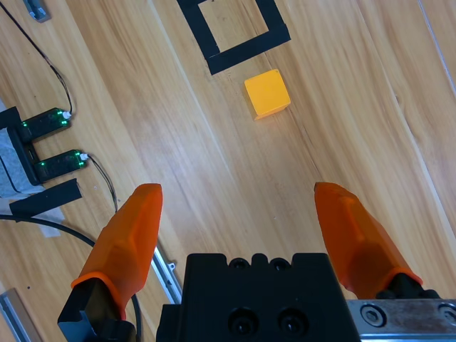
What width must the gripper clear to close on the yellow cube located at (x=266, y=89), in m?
0.038 m

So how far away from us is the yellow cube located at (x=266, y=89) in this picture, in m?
0.289 m

